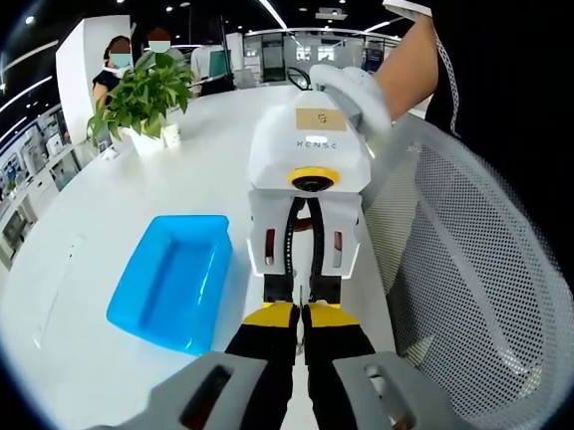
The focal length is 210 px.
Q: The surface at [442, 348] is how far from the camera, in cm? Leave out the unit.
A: 13.2
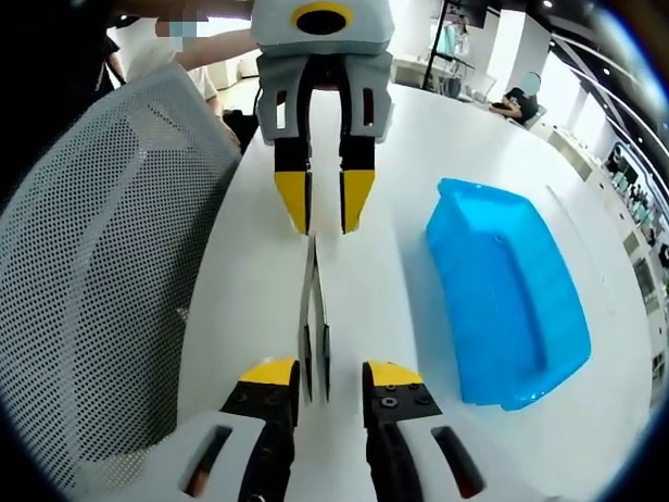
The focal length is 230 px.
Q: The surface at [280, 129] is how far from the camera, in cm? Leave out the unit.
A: 12.6
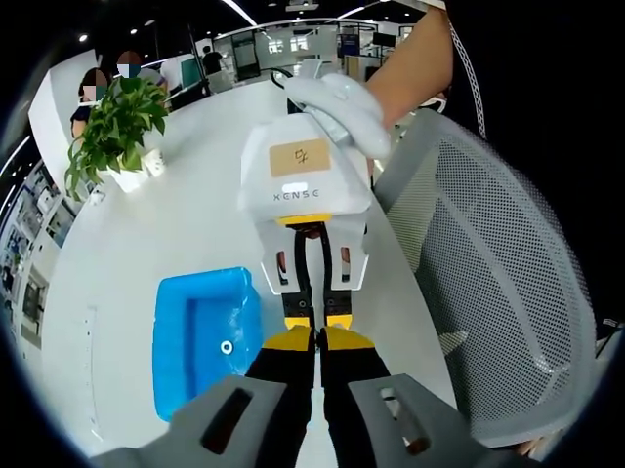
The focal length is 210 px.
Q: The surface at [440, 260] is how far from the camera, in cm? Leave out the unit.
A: 23.9
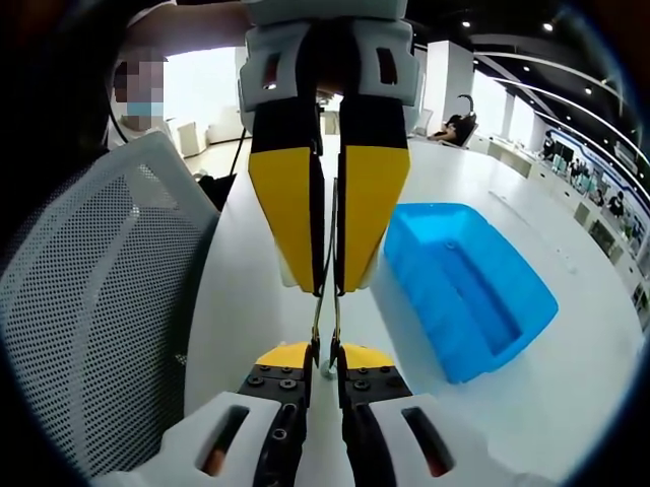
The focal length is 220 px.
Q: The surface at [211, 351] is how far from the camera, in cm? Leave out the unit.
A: 13.2
